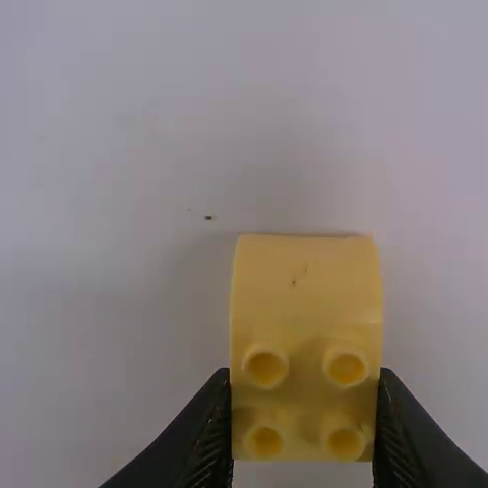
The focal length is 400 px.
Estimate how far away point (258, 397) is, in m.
0.082
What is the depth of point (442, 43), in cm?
9.5
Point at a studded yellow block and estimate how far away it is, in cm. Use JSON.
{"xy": [305, 299], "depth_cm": 8.1}
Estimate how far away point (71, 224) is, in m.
0.096
